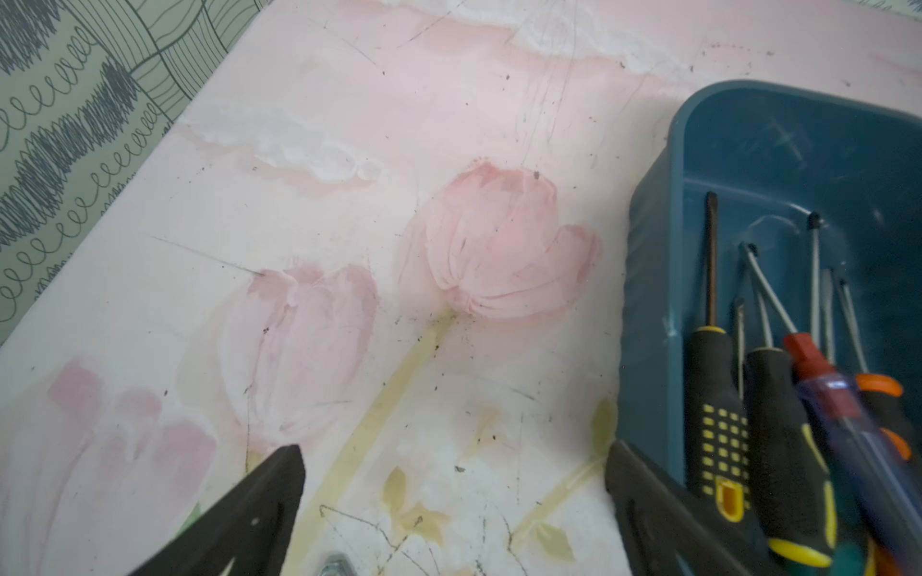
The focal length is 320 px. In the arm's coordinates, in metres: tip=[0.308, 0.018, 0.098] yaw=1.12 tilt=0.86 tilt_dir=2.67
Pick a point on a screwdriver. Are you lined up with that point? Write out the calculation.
Screwdriver: at (715, 416)
Going straight down, the gripper lands at: (451, 446)
Error right in the image ≈ 0.127 m
Error up in the image ≈ 0.013 m
Image right, in the arm's axes = (cos(yaw), sin(yaw)) = (cos(1.12), sin(1.12)) = (0.436, 0.900)
Image up, in the arm's axes = (-sin(yaw), cos(yaw)) = (-0.900, 0.436)
Move = error right × image right + error up × image up = 0.127 × (0.436, 0.900) + 0.013 × (-0.900, 0.436) = (0.044, 0.120) m
New position = tip + move = (0.308, 0.018) + (0.044, 0.120) = (0.352, 0.138) m
Length of the move = √(0.044² + 0.120²) = 0.128 m
Lined up (within 0.02 m)? 0.128 ≥ 0.02, so no
